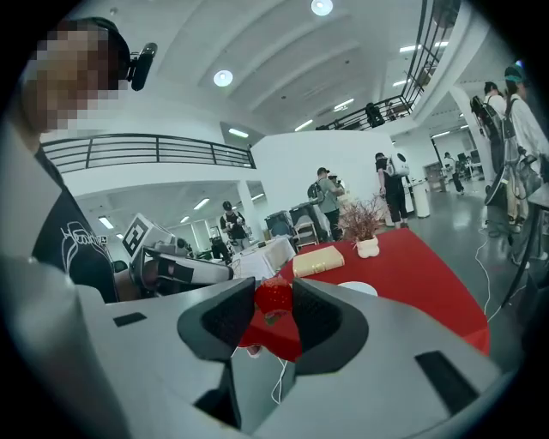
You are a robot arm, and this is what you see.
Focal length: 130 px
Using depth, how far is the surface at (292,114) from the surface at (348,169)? 450.0 centimeters
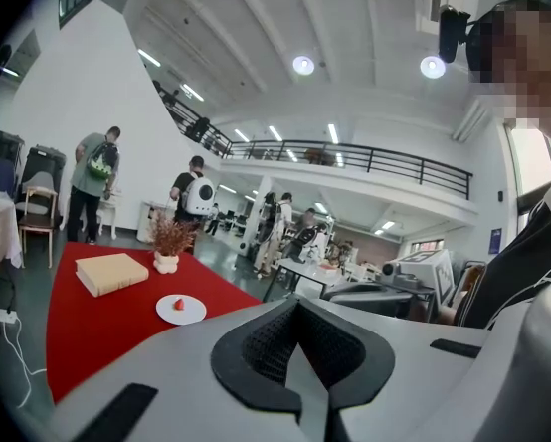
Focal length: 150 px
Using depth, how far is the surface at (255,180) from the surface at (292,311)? 517.1 centimeters
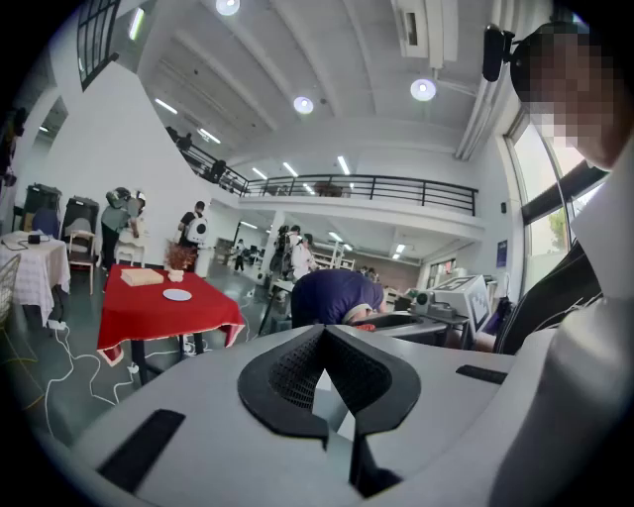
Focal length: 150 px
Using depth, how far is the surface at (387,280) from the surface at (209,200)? 680.2 centimeters
